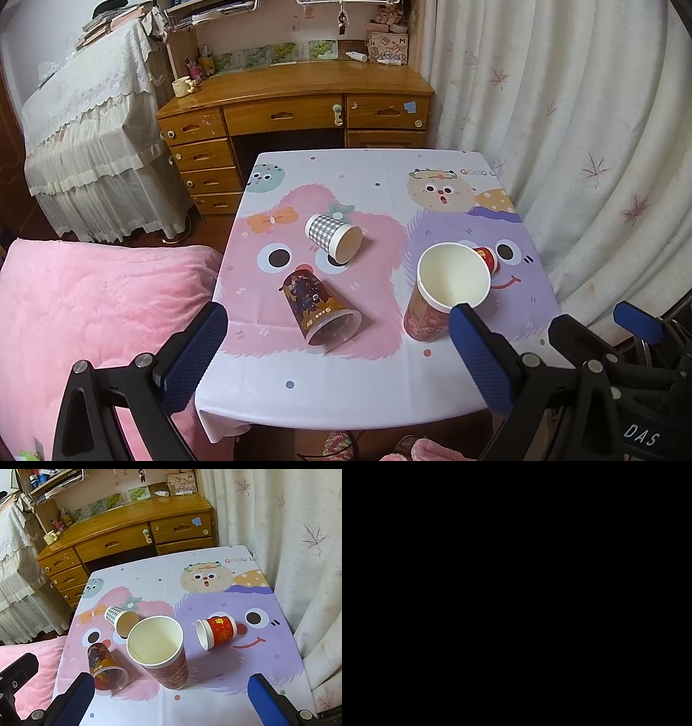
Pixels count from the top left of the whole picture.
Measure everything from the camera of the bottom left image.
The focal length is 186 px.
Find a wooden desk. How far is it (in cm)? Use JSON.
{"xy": [133, 522], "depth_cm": 94.8}
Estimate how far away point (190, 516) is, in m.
0.921
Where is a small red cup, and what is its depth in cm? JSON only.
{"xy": [216, 631], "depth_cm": 40.5}
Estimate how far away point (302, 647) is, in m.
0.375
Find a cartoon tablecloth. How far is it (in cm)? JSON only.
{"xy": [193, 712], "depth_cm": 36.6}
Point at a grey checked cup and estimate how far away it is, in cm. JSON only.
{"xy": [120, 617], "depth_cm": 47.5}
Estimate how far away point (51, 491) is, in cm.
80.0
